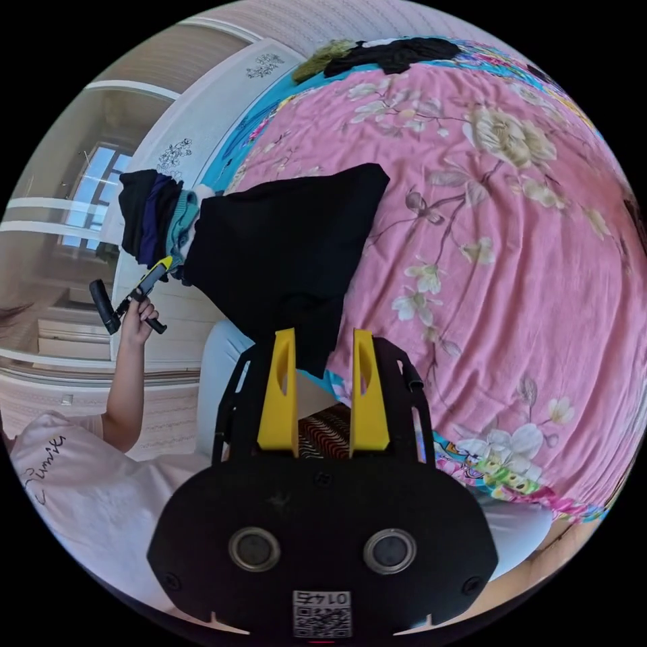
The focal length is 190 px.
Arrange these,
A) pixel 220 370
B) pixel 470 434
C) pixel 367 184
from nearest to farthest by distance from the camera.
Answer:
pixel 470 434
pixel 367 184
pixel 220 370

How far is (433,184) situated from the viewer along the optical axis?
174mm

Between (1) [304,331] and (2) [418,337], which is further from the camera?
(1) [304,331]

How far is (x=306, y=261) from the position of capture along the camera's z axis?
0.751 ft

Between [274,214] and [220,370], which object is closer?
[274,214]

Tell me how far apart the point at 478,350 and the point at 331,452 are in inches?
16.61

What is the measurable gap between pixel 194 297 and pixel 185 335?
1.017ft

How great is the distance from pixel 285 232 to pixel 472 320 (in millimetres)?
262

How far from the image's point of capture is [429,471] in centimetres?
4.3

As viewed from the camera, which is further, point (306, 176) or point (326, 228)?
point (306, 176)

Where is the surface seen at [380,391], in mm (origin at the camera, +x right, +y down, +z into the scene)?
(25, 26, 76)

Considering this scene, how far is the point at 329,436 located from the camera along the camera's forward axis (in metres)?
0.481

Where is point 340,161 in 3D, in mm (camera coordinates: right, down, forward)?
(33, -296, 257)

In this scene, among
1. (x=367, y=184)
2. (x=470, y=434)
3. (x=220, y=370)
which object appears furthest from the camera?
(x=220, y=370)

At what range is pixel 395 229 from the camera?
20.5cm

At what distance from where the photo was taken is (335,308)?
22.4 cm

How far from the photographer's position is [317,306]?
231 mm

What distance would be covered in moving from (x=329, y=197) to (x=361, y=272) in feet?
0.378

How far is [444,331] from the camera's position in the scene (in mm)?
169

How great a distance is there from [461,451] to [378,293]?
0.727ft

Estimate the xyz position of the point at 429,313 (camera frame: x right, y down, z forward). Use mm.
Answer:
(112, -16, 179)

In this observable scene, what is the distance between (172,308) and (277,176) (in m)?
1.291

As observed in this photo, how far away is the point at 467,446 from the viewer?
0.157 metres
